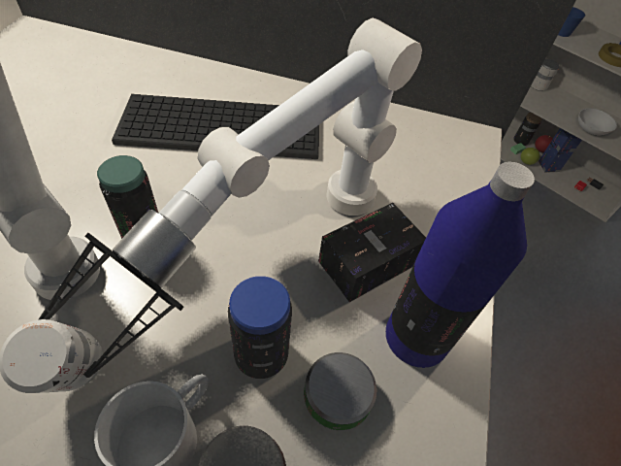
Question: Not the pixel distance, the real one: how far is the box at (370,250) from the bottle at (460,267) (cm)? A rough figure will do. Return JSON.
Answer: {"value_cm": 21}

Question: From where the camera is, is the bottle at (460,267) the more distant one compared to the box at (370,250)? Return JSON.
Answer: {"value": false}

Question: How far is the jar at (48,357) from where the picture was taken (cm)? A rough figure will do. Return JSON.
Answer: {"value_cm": 43}

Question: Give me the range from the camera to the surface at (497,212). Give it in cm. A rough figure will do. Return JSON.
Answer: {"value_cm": 39}

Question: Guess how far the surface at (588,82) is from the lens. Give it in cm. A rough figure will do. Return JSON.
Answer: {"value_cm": 189}

